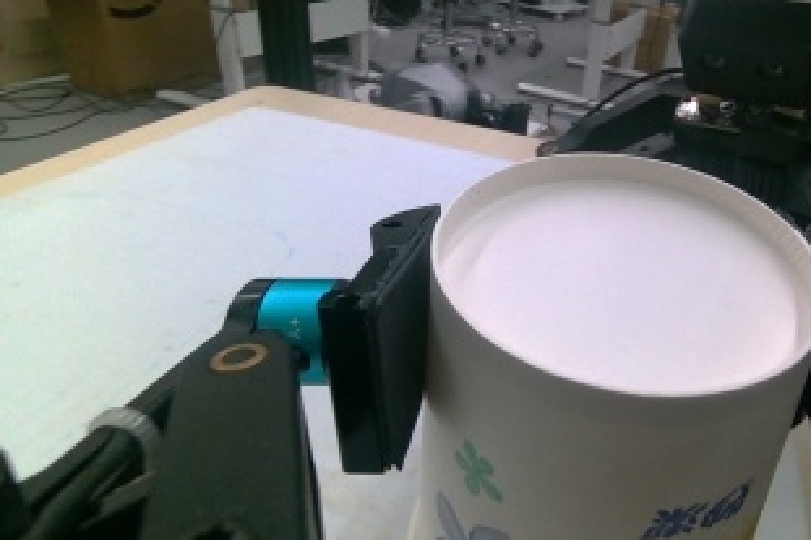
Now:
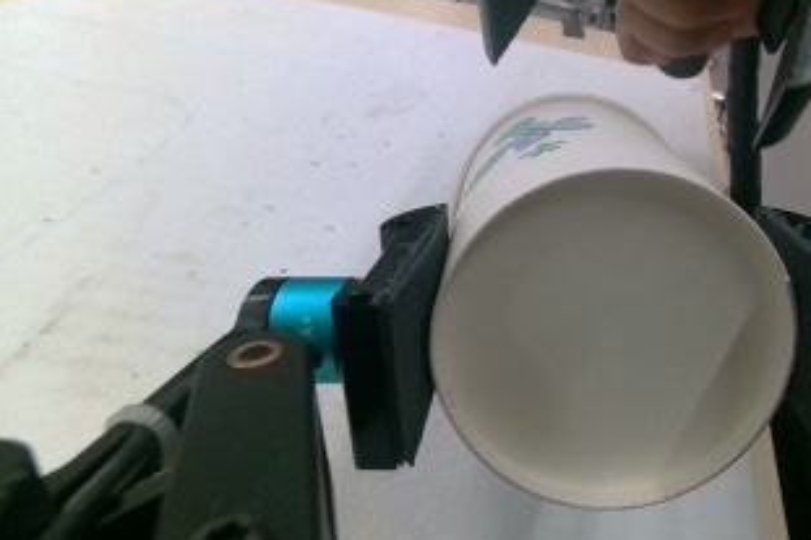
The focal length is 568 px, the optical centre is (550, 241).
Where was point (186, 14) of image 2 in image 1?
[295, 153]
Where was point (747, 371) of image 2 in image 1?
moved
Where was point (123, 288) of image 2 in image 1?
hidden
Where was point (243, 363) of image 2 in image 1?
on the gripper
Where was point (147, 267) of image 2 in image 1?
hidden
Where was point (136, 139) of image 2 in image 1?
[246, 271]
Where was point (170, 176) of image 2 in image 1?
hidden
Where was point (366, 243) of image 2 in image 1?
hidden
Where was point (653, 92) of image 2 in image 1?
hidden
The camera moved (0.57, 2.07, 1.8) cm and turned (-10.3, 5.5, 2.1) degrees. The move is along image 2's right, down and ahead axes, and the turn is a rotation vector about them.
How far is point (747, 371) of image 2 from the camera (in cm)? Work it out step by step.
In image 1: it moved, so can't triangulate
Estimated depth ~ 7.9 cm
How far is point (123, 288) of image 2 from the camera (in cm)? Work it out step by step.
In image 1: hidden, so can't triangulate
Estimated depth ~ 22.3 cm
